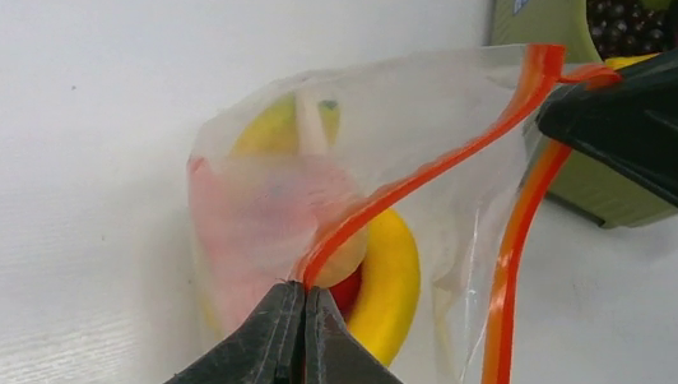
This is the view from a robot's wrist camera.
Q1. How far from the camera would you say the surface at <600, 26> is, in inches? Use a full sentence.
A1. The distance from the camera to the surface at <600, 26> is 28.5 inches.

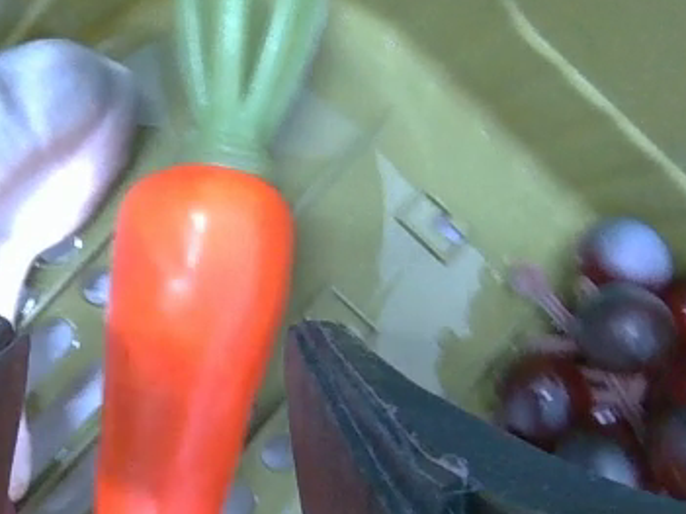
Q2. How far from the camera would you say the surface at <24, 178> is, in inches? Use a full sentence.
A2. The distance from the camera to the surface at <24, 178> is 6.7 inches.

